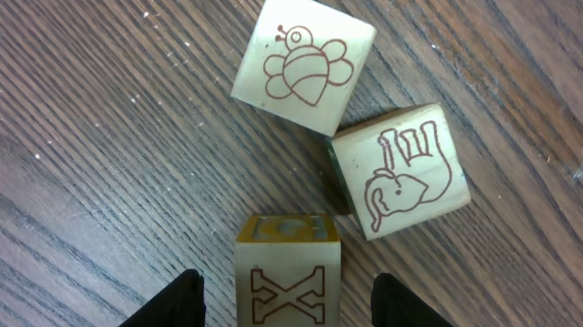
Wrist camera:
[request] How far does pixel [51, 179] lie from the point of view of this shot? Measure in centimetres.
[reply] 12.2cm or so.
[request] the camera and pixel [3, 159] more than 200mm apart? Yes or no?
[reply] no
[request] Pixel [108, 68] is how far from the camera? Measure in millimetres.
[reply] The camera is 117mm from pixel [108, 68].
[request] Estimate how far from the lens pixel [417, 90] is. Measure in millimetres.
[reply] That's 114mm.
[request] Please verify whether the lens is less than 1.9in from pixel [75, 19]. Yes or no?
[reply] no
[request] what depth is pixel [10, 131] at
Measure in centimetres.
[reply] About 12.0cm.
